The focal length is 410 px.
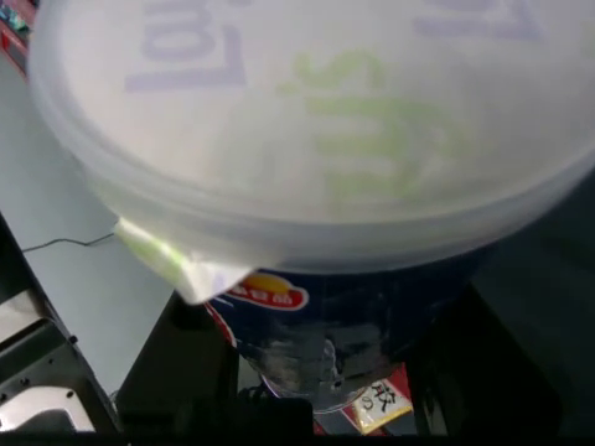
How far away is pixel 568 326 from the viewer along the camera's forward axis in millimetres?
286

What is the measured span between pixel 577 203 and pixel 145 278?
133.6cm

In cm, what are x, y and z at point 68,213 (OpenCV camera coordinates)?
(-91.7, -3.7, 158.8)

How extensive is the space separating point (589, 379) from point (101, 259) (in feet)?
5.033

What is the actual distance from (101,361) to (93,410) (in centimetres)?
100.4

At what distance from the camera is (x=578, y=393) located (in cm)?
26.2

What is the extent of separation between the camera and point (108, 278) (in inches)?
56.98

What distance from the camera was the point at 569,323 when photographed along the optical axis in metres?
0.287

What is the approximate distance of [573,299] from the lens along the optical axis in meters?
0.297

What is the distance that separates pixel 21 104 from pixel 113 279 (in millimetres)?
1175

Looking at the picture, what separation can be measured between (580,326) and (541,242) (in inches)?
2.68

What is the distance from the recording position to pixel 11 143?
1835mm

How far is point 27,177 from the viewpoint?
1715 mm

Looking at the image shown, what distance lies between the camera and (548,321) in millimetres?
289

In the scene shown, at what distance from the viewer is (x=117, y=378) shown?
4.143 feet

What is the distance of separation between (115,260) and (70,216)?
1.003ft

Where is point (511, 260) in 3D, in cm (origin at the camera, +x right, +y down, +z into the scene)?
(16.3, 2.9, 31.8)

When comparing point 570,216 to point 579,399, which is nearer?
point 579,399

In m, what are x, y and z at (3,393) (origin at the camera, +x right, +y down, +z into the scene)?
(-0.327, 0.189, 0.437)
